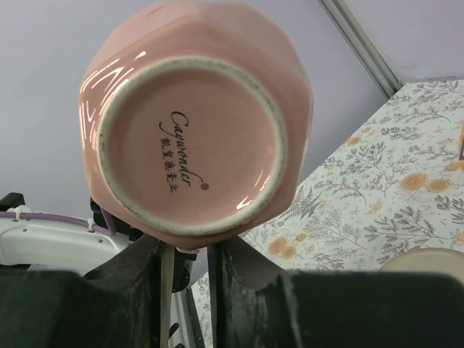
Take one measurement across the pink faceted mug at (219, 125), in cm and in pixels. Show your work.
Physical span ~ 6.2 cm
Endpoints: (80, 125), (309, 125)
Apparent span = 309 - 80 = 229 px
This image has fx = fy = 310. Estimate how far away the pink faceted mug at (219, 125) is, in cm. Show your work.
Depth = focal length * physical span / apparent span = 310 * 6.2 / 229 = 8.4 cm
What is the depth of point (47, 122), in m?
0.690
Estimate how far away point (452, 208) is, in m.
0.424
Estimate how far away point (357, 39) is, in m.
0.716
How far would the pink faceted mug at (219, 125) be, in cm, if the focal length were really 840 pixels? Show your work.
Depth = focal length * physical span / apparent span = 840 * 6.2 / 229 = 22.7 cm
